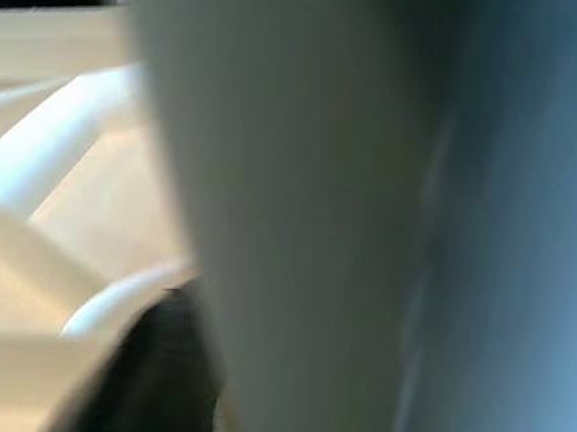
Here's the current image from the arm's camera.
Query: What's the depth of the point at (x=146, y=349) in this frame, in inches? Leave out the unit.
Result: 2.7
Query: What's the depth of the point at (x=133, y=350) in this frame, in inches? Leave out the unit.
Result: 2.7
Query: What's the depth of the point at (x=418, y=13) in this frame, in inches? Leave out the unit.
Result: 1.6
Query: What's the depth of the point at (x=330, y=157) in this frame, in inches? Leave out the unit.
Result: 1.9
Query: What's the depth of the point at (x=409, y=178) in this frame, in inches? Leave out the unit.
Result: 1.7
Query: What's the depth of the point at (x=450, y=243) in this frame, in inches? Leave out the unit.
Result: 1.7
